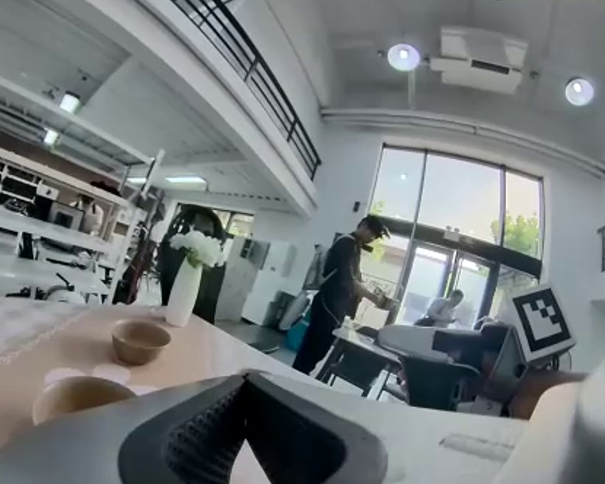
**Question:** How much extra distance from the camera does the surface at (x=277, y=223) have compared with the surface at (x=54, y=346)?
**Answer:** 14.5 ft farther.

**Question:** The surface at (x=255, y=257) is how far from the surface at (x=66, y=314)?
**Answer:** 12.9 ft or so.

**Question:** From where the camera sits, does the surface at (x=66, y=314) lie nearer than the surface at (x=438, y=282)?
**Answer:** Yes.

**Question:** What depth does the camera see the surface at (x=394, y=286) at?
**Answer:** Approximately 13.2 ft.

